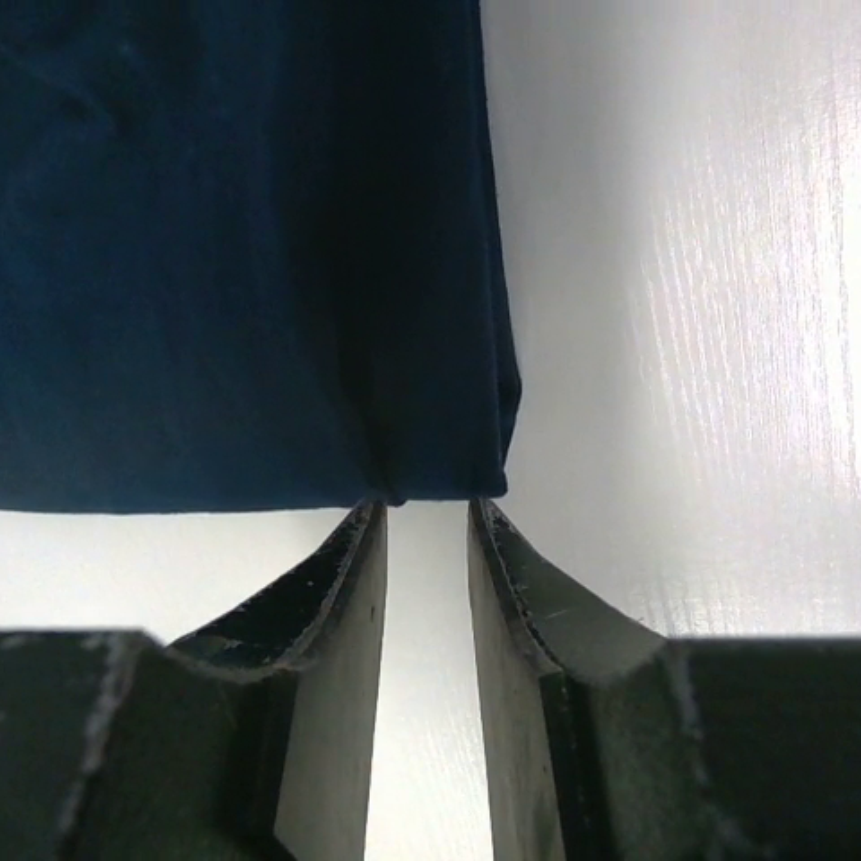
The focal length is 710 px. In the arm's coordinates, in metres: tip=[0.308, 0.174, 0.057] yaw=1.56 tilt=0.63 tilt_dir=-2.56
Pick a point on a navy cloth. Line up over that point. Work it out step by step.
Navy cloth: pixel (178, 264)
Going straight down, the gripper lands at: (464, 450)
Error right in the image ≈ -0.078 m
Error up in the image ≈ 0.041 m
Image right, in the arm's axes = (cos(yaw), sin(yaw)) = (cos(1.56), sin(1.56)) = (0.011, 1.000)
Image up, in the arm's axes = (-sin(yaw), cos(yaw)) = (-1.000, 0.011)
Move = error right * image right + error up * image up = -0.078 * (0.011, 1.000) + 0.041 * (-1.000, 0.011) = (-0.042, -0.078) m
Goal = tip + move = (0.308, 0.174) + (-0.042, -0.078) = (0.266, 0.096) m
Length of the move = sqrt((-0.042)^2 + (-0.078)^2) = 0.089 m
Lined up already (within 0.02 m)? 0.089 >= 0.02, so no
